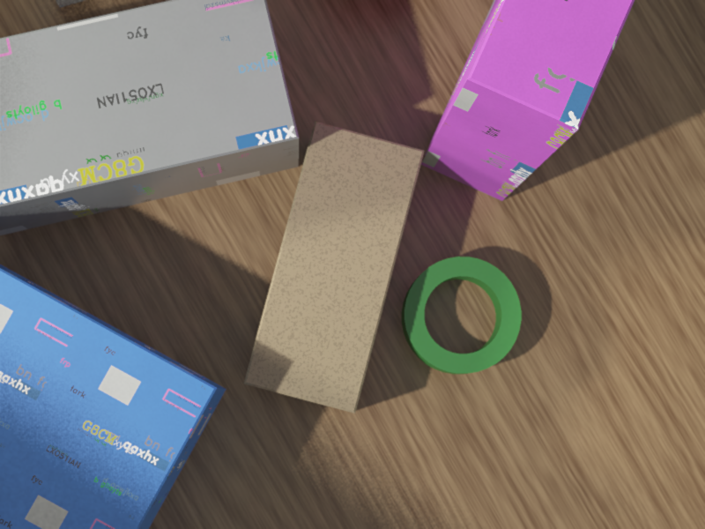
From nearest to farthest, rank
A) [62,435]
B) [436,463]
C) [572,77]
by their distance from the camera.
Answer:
1. [572,77]
2. [62,435]
3. [436,463]

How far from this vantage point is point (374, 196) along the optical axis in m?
0.620

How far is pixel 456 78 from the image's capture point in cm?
66.8

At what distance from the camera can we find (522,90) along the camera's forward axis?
48.6 cm

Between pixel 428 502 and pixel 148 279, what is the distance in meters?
0.150

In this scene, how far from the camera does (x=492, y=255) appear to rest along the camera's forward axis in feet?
2.172

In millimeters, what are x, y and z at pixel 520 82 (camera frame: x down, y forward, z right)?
(-57, 486, 52)

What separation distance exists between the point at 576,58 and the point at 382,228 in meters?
0.153

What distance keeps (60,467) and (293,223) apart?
0.433 feet

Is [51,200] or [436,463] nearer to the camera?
[51,200]

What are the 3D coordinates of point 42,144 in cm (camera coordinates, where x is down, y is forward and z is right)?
(-4.5, 58.4, -11.6)

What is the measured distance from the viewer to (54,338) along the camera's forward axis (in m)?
0.573

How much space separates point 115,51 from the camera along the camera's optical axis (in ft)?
1.928

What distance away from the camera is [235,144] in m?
0.586

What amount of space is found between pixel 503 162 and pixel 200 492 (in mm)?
190

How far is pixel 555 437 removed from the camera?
657 mm
